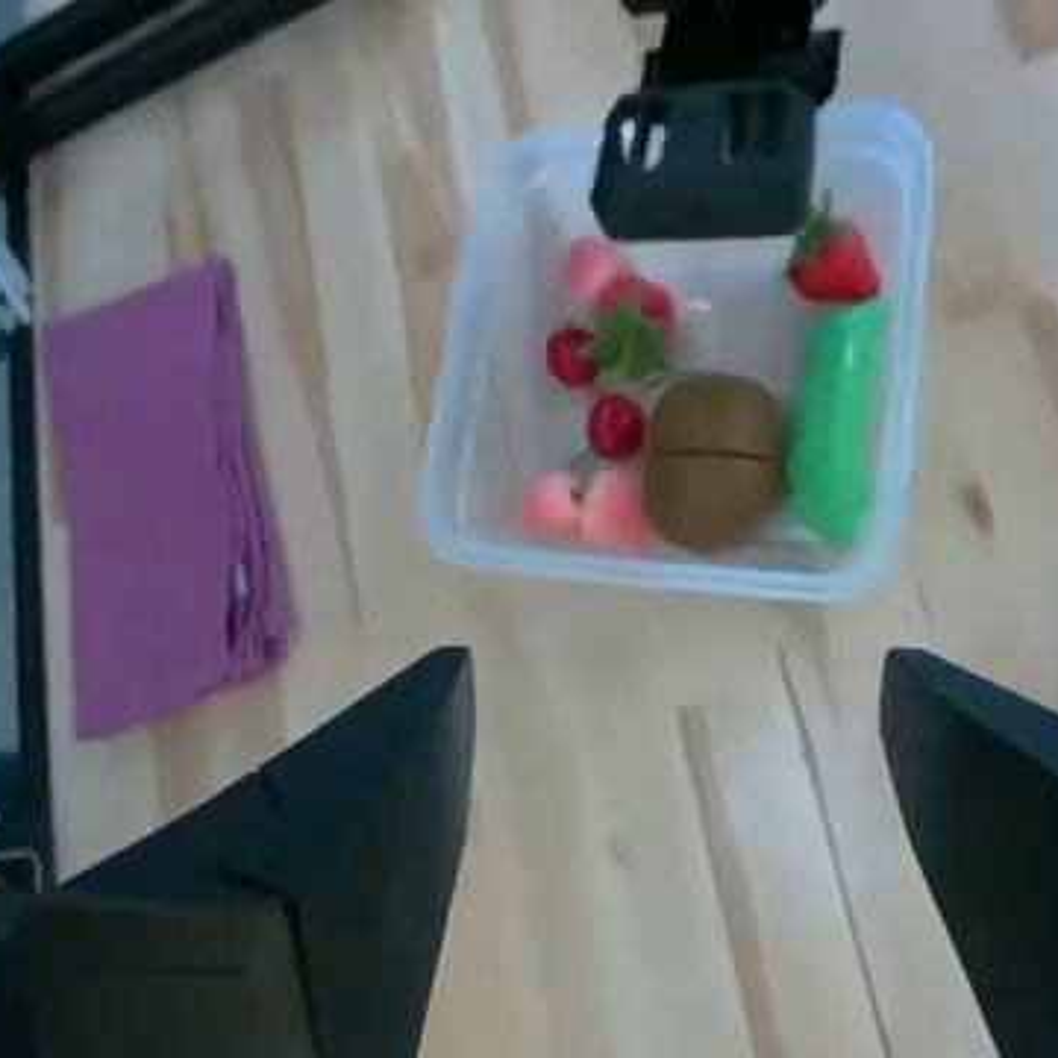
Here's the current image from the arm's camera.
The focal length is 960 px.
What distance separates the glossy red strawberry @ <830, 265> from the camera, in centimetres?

Close to 35.8 centimetres.

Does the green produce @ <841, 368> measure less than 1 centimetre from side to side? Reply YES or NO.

NO

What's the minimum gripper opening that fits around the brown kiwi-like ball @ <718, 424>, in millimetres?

It measures about 50 millimetres.

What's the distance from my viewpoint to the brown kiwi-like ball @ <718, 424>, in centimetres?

The depth is 34.3 centimetres.

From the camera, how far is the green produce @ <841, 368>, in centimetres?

Depth: 34.1 centimetres.

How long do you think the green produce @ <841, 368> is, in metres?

Approximately 0.085 metres.

